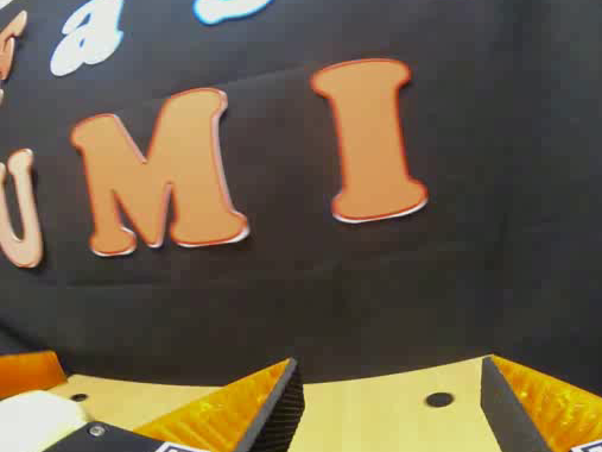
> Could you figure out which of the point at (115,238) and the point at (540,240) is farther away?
the point at (115,238)
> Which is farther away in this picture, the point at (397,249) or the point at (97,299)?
the point at (97,299)
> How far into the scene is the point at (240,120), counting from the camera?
~63.8 cm
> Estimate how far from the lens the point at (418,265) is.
~64.4 cm
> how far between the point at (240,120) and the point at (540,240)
~58.4 cm
